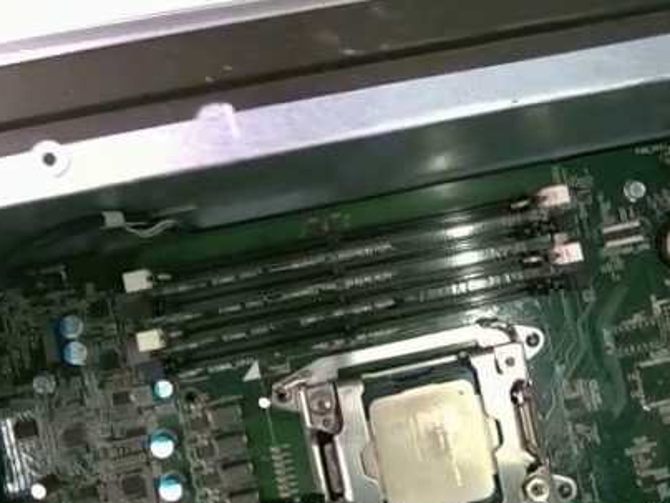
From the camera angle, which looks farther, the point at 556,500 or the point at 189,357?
the point at 556,500

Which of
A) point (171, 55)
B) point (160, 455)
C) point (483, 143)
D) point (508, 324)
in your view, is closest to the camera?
point (171, 55)

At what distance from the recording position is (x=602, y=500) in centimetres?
25.2

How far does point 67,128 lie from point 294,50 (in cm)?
3.2

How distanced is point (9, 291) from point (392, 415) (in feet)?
0.46

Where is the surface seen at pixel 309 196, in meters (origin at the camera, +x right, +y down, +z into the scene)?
(-0.009, -0.018, 0.222)

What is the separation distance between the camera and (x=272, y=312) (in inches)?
9.22

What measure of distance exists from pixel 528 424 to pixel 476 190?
0.282 feet

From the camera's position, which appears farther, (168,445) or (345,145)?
(168,445)

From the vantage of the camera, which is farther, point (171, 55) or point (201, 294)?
point (201, 294)

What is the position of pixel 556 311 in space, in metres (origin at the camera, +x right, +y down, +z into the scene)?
(0.081, 0.022, 0.254)

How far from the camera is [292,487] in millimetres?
232

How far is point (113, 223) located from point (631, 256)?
0.626 feet

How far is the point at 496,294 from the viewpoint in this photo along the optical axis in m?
0.25

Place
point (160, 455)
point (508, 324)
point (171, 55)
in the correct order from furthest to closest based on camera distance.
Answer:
1. point (508, 324)
2. point (160, 455)
3. point (171, 55)

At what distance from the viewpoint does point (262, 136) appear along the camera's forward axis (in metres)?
0.09

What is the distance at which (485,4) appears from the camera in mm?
95

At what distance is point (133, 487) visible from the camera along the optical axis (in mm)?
221

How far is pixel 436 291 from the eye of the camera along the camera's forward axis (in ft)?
0.80

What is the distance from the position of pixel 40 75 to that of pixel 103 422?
16.7cm

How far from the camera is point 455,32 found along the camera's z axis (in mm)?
94

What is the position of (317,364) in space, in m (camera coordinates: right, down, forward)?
(-0.007, 0.040, 0.235)
